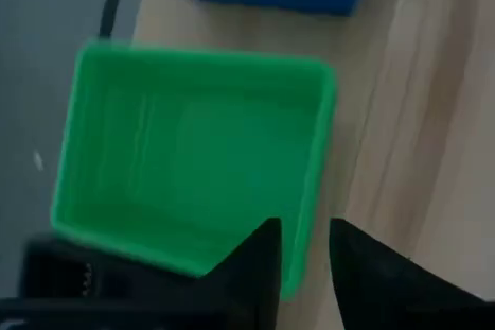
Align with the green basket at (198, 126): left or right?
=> left
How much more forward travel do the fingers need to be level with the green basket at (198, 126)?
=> Looks like 13.5 cm.
